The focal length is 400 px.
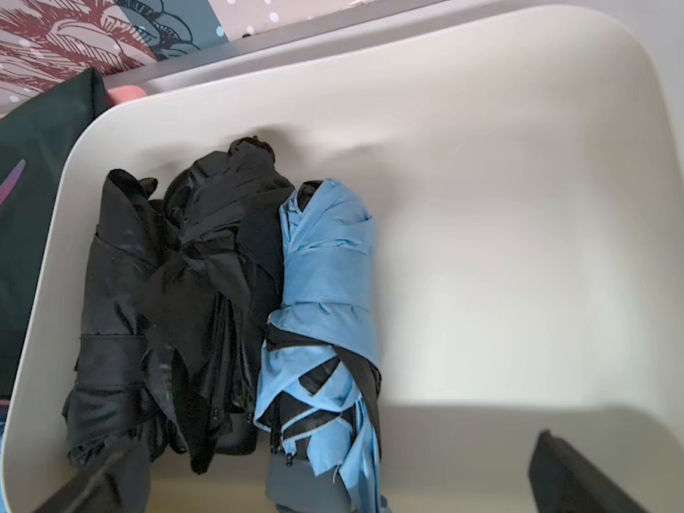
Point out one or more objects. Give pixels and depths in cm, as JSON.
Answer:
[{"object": "umbrellas", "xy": [192, 277], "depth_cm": 23.3}, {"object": "storage box", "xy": [535, 109], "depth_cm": 26.7}]

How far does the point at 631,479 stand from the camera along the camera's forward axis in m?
0.218

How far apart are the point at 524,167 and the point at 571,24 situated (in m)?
0.084

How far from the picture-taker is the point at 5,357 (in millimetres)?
343

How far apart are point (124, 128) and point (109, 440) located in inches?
7.77

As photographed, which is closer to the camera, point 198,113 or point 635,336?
point 635,336

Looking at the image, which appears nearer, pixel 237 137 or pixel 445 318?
pixel 445 318

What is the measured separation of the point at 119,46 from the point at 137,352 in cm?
33.0

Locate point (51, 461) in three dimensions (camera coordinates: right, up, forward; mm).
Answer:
(-177, -116, 250)

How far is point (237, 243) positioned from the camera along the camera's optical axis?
24.0 centimetres

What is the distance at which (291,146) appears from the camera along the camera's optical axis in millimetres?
312

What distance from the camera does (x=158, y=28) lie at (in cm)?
39.6

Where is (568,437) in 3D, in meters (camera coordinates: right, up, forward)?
(0.124, -0.092, 0.229)

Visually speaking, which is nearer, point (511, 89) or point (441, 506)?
point (441, 506)

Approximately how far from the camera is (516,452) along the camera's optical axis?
234 mm

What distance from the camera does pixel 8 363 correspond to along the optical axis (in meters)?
0.340

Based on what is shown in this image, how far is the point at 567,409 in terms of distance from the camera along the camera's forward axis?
9.16 inches

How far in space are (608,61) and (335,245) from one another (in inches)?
6.91
